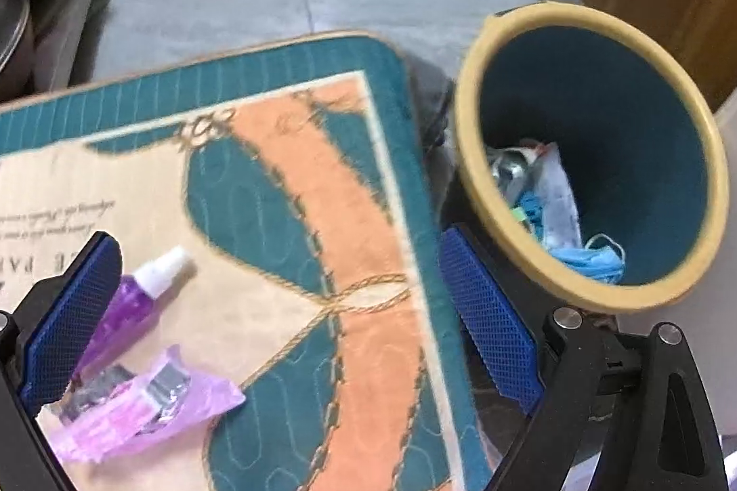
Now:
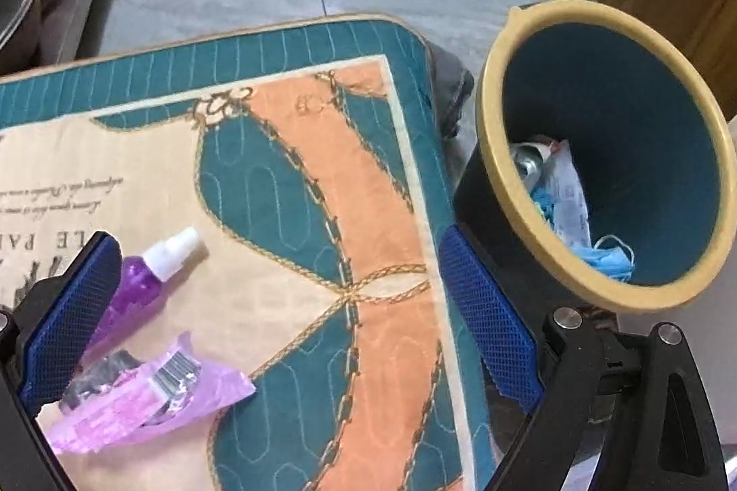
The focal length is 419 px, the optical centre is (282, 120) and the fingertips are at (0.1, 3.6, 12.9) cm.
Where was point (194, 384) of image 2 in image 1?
[185, 394]
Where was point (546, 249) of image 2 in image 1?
[524, 254]
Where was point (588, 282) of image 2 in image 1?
[569, 285]
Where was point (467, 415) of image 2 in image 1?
[453, 418]
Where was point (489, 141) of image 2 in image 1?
[464, 149]
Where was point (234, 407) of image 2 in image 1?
[225, 416]
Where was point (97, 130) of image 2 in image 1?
[89, 155]
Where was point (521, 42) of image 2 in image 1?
[498, 48]
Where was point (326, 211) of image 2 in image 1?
[307, 226]
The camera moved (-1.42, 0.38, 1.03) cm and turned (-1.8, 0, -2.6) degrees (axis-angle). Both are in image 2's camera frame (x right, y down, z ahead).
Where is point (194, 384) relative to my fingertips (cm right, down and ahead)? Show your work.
Same point in image 1: (185, 394)
Lens distortion: too large to triangulate
Depth ≈ 17.5 cm
Right of the camera ≈ -4.3 cm
Down from the camera ≈ 13.2 cm
Offset = (right, down, depth) − fingertips = (-4.3, 13.2, 17.5) − (0.1, 3.6, 12.9) = (-4.4, 9.6, 4.6) cm
Between the fingers? no
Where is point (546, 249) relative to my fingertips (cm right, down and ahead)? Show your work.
Same point in image 1: (524, 254)
Lens distortion: too large to triangulate
Depth ≈ 19.1 cm
Right of the camera ≈ 14.8 cm
Down from the camera ≈ 7.2 cm
Offset = (right, down, depth) − fingertips = (14.8, 7.2, 19.1) − (0.1, 3.6, 12.9) = (14.7, 3.6, 6.2) cm
Between the fingers? no
